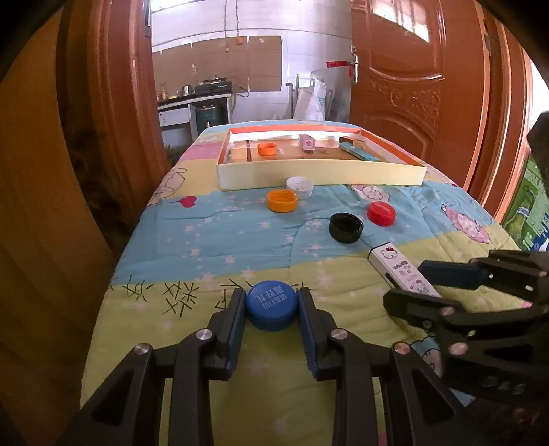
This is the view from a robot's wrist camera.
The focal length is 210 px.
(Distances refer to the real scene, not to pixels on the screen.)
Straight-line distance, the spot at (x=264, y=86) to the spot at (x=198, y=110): 756 millimetres.
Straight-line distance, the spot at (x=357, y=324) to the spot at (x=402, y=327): 33 millimetres.
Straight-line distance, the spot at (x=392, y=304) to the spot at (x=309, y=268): 64 millimetres.
